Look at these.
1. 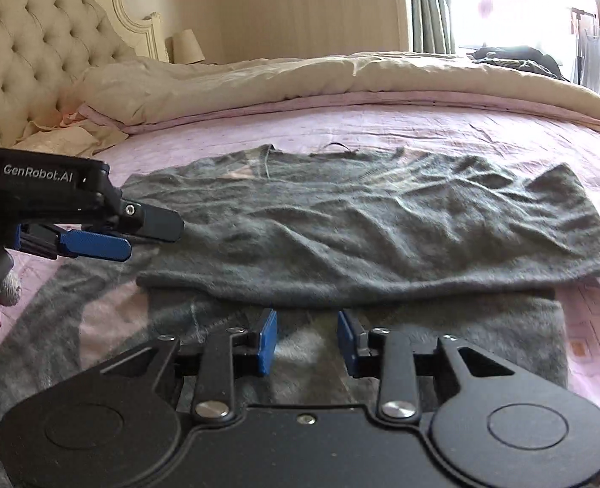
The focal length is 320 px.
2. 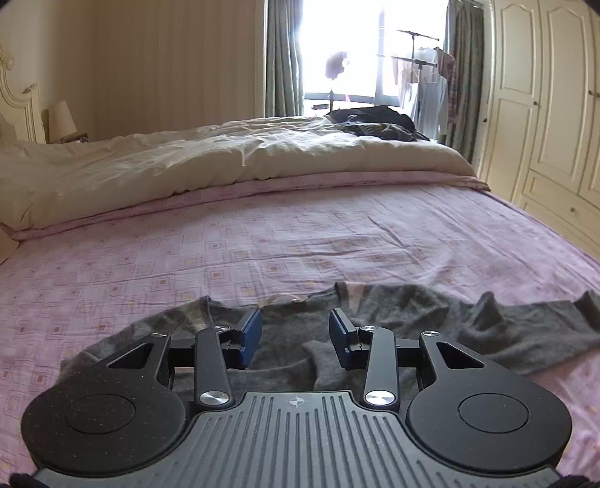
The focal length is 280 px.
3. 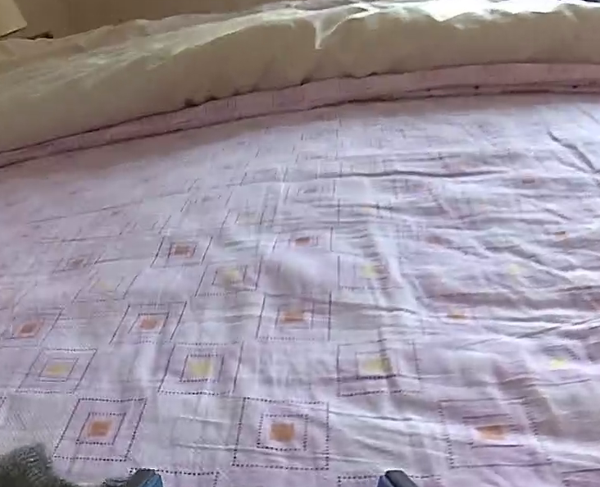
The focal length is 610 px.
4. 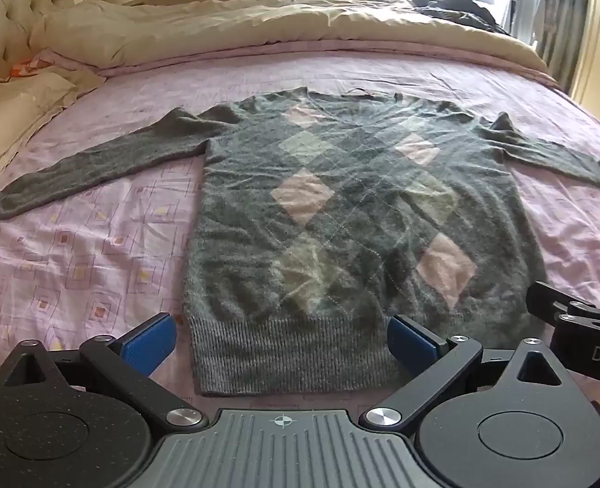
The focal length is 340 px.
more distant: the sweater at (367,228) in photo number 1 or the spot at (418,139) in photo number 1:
The spot at (418,139) in photo number 1
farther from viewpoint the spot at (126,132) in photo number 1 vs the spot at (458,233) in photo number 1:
The spot at (126,132) in photo number 1
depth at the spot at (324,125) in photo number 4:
45.6 centimeters
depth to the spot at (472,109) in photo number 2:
208.1 centimeters
